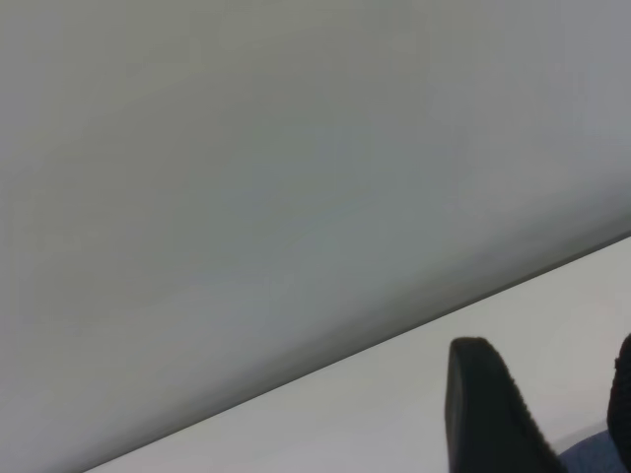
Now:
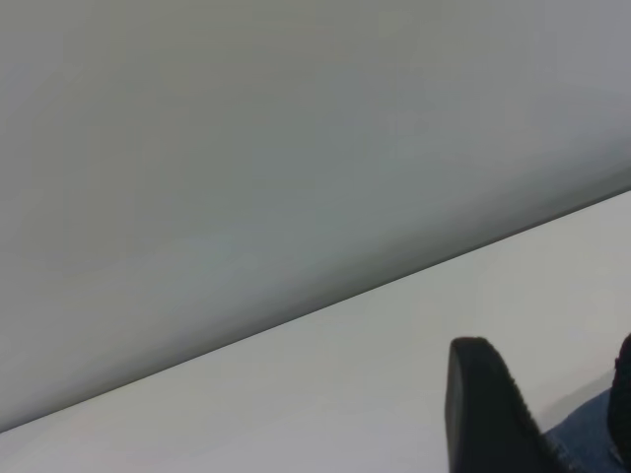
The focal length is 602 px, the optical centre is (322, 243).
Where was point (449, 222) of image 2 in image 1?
[456, 271]
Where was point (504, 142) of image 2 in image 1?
[504, 194]
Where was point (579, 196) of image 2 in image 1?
[581, 241]
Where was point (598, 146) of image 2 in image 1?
[596, 193]
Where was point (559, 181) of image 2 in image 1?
[561, 228]
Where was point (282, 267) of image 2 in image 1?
[296, 322]
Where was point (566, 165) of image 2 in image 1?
[566, 212]
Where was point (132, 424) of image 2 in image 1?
out of view
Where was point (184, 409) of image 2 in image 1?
out of view
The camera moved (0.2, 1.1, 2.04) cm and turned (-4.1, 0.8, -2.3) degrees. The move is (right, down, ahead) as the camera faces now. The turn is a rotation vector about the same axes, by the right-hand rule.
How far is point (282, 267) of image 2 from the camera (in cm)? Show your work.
Match in image 1: (296, 322)
Lens distortion: small
Without the rotation = (296, 322) rotated by (4.1, -0.8, 2.3) degrees = (286, 277)
Disparity in y = 277 - 267 = 10 px
Pixels from centre = 277 - 243 = 34 px
Depth = (focal length · move down - pixels from centre · move ahead) / disparity = (602 · 1.1 - 34 · 2.04) / 10 = (662.2 - 69.36) / 10 = 592.84 / 10 = 59.3 cm
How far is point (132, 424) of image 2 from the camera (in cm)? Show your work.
Match in image 1: out of view, so can't triangulate
Depth by eye ≈ 54.0 cm
